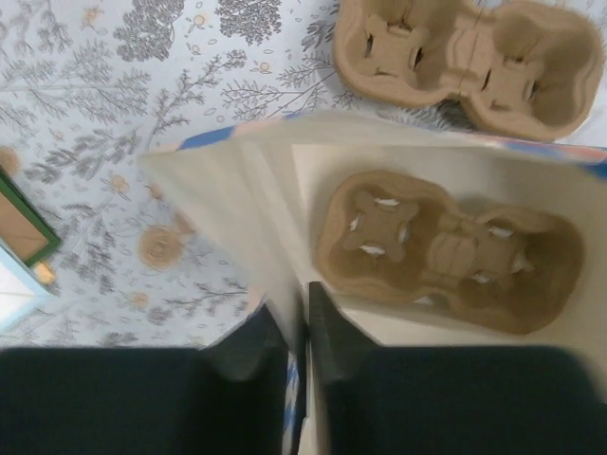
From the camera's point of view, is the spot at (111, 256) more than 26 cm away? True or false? True.
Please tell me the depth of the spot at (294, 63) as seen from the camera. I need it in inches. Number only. 14.7
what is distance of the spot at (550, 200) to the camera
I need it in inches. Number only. 13.1
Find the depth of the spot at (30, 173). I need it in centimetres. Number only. 37.1
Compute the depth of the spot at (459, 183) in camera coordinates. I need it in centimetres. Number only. 36.0
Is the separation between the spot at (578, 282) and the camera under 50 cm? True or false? True.
